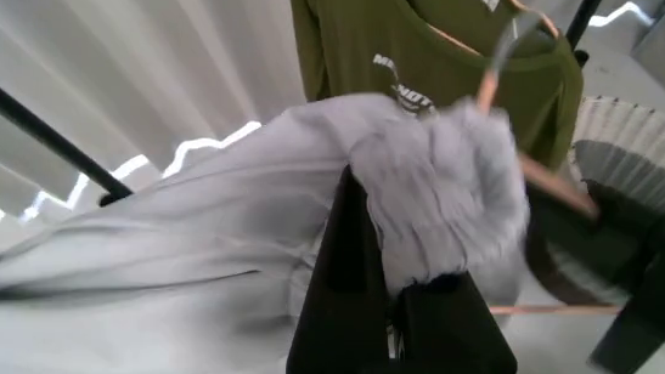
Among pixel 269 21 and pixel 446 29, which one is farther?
pixel 269 21

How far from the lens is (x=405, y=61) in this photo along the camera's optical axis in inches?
19.59

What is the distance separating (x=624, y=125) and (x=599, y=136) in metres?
0.06

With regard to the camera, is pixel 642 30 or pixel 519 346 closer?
pixel 519 346

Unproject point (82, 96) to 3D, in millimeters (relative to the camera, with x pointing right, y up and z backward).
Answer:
(-690, 250, -1090)

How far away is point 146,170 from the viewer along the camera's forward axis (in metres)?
1.42

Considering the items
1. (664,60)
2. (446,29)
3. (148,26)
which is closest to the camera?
(446,29)

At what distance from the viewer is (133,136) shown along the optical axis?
1283mm

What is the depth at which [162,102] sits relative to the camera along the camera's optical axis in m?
1.25

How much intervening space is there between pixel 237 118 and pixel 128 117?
349 millimetres

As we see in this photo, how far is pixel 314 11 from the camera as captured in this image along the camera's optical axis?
1.800ft

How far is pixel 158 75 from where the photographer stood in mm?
1151

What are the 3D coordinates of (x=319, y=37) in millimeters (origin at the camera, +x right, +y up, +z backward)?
(-19, 227, -592)

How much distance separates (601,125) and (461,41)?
689 millimetres

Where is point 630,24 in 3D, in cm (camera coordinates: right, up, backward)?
(107.4, 58.6, -136.7)

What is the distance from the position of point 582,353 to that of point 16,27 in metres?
1.59

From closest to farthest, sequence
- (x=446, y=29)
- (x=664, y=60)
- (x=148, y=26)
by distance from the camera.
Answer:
(x=446, y=29), (x=148, y=26), (x=664, y=60)

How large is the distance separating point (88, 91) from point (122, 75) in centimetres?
9.8

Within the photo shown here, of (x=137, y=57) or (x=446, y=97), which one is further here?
(x=137, y=57)

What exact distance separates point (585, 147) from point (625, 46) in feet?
2.33

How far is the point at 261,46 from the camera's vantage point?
1.16m

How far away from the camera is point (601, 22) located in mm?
1443

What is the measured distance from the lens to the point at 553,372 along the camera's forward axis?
3.320ft
